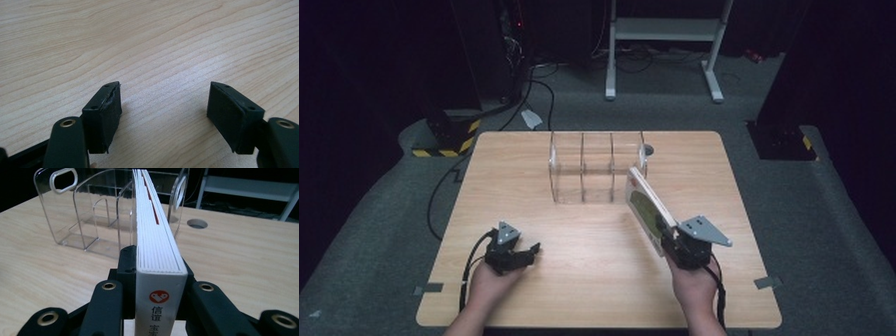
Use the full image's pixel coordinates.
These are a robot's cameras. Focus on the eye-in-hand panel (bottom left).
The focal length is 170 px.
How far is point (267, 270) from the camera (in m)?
0.29
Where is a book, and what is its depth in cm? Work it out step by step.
Location: (158, 247)
Endpoints: (136, 259), (181, 258)
Apparent span = sqrt((181 - 136)^2 + (259 - 258)^2) = 45 px
Real span ≈ 1.9 cm
Distance = focal length * real span / apparent span = 170 * 1.9 / 45 = 7.2 cm
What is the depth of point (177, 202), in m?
0.26
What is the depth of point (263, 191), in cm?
147.1
